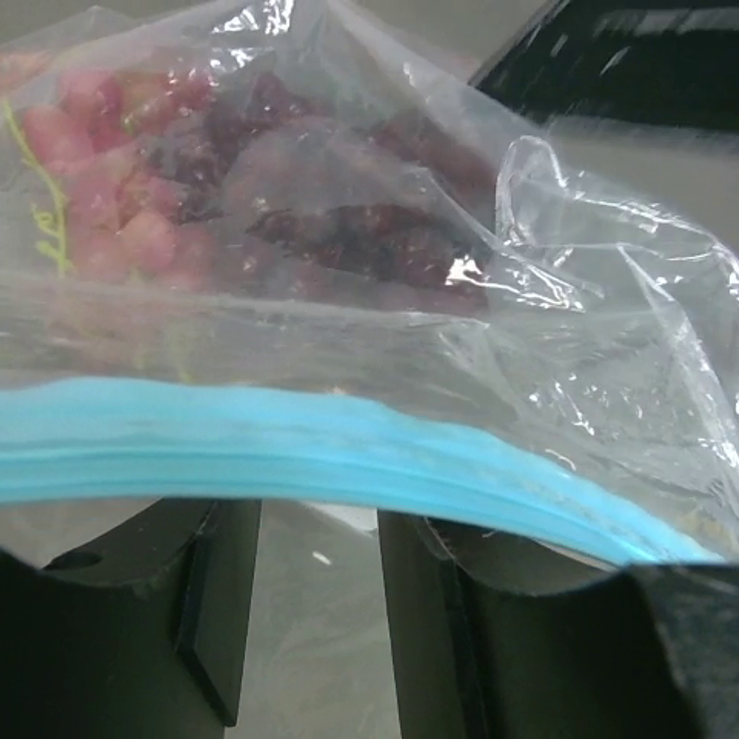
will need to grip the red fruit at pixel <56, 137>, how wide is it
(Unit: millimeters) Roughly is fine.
22

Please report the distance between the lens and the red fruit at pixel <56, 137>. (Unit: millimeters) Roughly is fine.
242

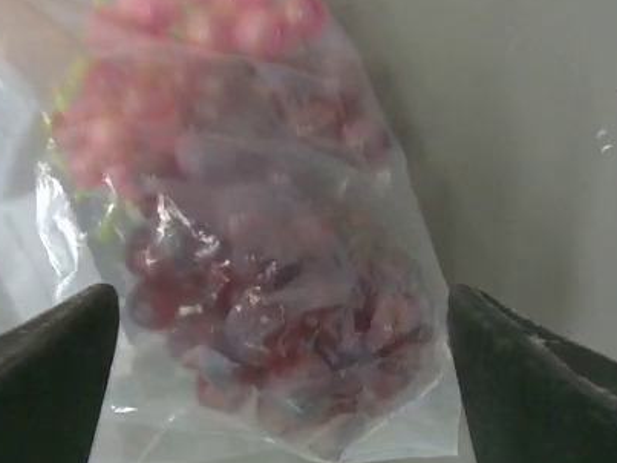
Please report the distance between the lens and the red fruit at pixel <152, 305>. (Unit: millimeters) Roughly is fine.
185

